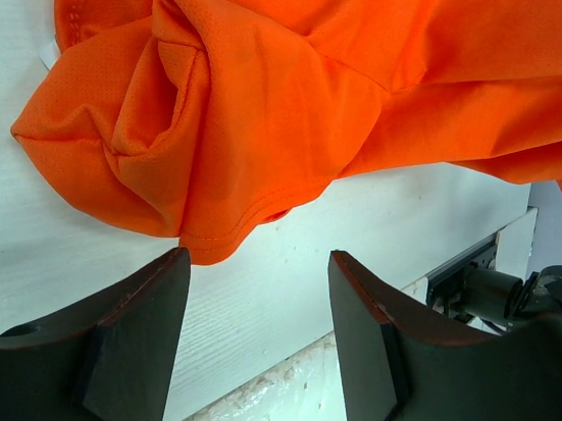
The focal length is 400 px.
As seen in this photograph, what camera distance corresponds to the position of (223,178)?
14.2 centimetres

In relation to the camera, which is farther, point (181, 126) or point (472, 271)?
point (472, 271)

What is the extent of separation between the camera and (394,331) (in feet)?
0.242

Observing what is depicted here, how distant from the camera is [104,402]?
0.077 metres

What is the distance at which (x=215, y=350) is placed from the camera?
0.814 ft

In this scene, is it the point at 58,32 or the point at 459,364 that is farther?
the point at 58,32

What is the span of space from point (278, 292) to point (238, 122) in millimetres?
166

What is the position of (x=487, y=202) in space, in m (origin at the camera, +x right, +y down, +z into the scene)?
(0.270, -0.011, 0.525)

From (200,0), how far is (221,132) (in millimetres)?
39

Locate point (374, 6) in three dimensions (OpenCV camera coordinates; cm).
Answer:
(4.5, -9.8, 19.2)

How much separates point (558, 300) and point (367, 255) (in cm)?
22.7

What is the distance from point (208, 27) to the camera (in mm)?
119

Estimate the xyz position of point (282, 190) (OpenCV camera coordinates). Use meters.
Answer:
(0.000, -0.010, 0.195)

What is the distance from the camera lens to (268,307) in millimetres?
274

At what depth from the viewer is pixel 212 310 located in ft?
0.789

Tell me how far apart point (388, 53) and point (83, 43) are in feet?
0.496

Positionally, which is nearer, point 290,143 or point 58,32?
point 58,32

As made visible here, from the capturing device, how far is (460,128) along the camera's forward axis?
0.801 feet

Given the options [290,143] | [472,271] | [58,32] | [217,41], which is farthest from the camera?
[472,271]

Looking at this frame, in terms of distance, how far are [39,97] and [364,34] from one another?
149mm

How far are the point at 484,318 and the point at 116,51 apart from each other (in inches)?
19.70

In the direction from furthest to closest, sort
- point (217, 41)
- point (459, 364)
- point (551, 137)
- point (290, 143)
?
point (551, 137) > point (290, 143) > point (217, 41) > point (459, 364)

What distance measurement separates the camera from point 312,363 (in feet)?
1.060
